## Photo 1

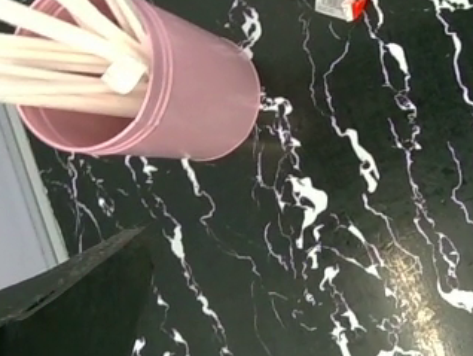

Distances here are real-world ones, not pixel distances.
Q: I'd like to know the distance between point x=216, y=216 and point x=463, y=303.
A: About 211 millimeters.
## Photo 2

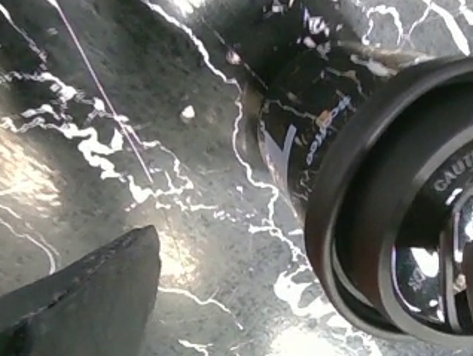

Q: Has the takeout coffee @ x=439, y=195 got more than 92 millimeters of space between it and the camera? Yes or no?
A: yes
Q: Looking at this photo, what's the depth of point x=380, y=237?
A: It's about 136 millimeters away.
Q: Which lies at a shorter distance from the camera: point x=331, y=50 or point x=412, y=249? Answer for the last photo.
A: That's point x=412, y=249.
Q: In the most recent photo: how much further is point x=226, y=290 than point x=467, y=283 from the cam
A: My estimate is 120 millimeters.
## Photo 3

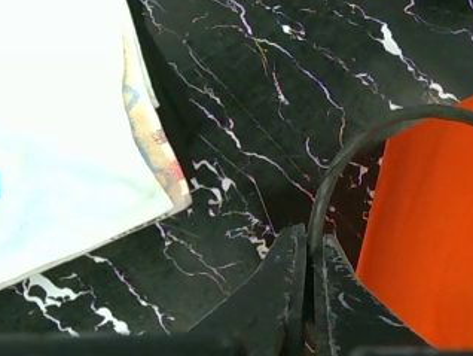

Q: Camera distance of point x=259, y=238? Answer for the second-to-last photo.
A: Approximately 257 millimeters.
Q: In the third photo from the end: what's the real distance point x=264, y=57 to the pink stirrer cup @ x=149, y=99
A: Looks like 164 millimeters.
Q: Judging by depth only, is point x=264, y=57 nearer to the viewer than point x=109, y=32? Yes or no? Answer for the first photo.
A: no
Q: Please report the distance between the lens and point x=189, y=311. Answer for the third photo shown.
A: Roughly 436 millimeters from the viewpoint.
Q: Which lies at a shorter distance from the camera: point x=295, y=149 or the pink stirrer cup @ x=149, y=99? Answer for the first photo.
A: The closer one is the pink stirrer cup @ x=149, y=99.
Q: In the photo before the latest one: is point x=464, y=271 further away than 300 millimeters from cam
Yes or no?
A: no
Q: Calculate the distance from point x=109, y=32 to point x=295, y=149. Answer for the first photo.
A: approx 174 millimeters
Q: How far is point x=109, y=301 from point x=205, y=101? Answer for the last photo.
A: Around 162 millimeters.
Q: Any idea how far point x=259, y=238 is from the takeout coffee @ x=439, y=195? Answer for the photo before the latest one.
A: They're about 128 millimeters apart.
